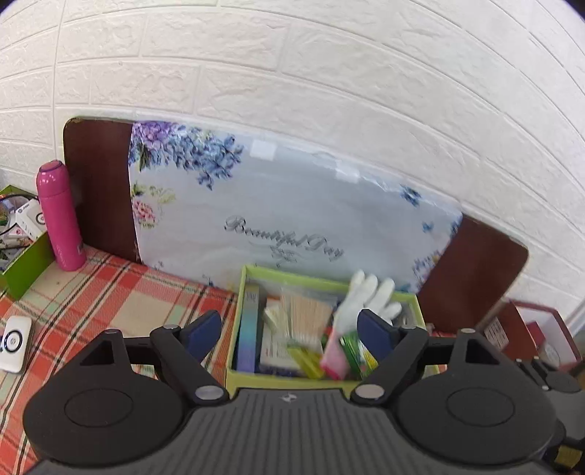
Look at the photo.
What is the distance between the camera and the pink bottle in millimetres? Say it as you would aloud. (Use "missing" if it's out of view.)
Three hundred twenty millimetres.
Where in the image can you see a green box? (Use "missing" if it's out of view.)
(x=293, y=380)
